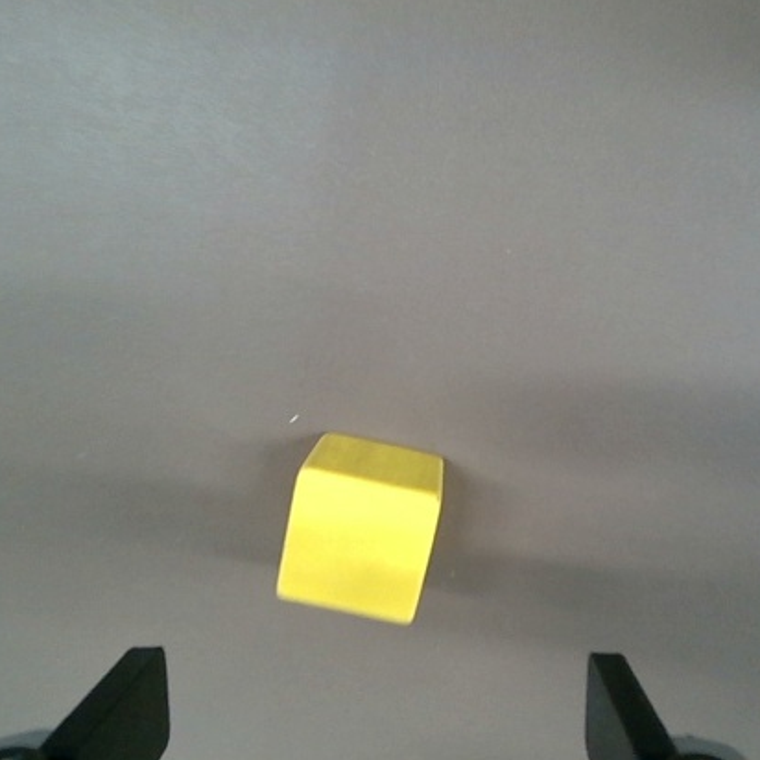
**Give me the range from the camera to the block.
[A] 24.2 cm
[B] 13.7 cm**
[A]

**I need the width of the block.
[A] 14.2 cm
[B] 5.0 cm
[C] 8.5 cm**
[B]

